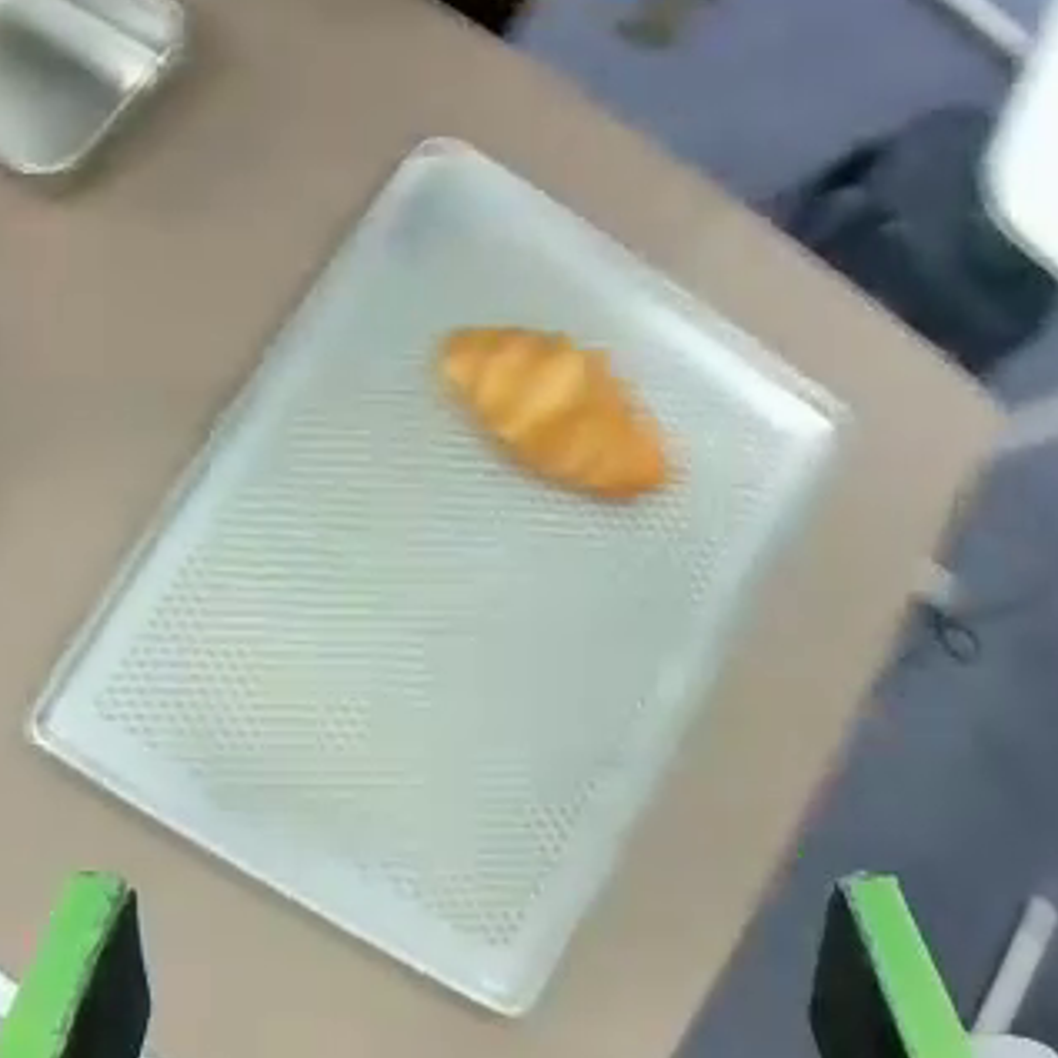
* **width of the croissant @ (x=549, y=395):** 2.7 inches
* **width of the tray @ (x=398, y=672):** 12.0 inches
* **the croissant @ (x=549, y=395) distance to camera:** 24.7 inches
* **the croissant @ (x=549, y=395) end-to-end length:** 5.0 inches
